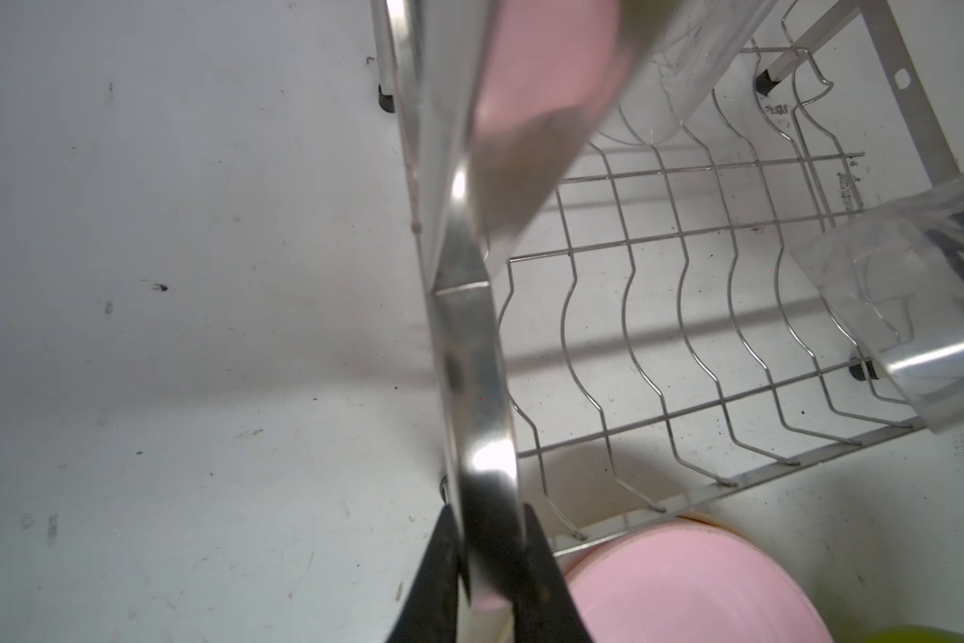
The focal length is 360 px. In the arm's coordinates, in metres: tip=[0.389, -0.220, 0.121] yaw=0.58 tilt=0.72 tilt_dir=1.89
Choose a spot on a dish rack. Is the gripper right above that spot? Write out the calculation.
Dish rack: at (692, 380)
Spot straight below the gripper: (438, 458)
Offset right in the picture ≈ 0.160 m
Offset up in the picture ≈ 0.040 m
Picture right, in the arm's axes = (cos(yaw), sin(yaw)) = (cos(0.58), sin(0.58)) = (0.836, 0.548)
Picture up, in the arm's axes = (-sin(yaw), cos(yaw)) = (-0.548, 0.836)
Move = offset right × picture right + offset up × picture up = 0.160 × (0.836, 0.548) + 0.040 × (-0.548, 0.836) = (0.112, 0.121) m
Target = tip + move = (0.389, -0.220) + (0.112, 0.121) = (0.501, -0.099) m
Distance to move = √(0.112² + 0.121²) = 0.165 m
Lined up (within 0.02 m)? 0.165 ≥ 0.02, so no
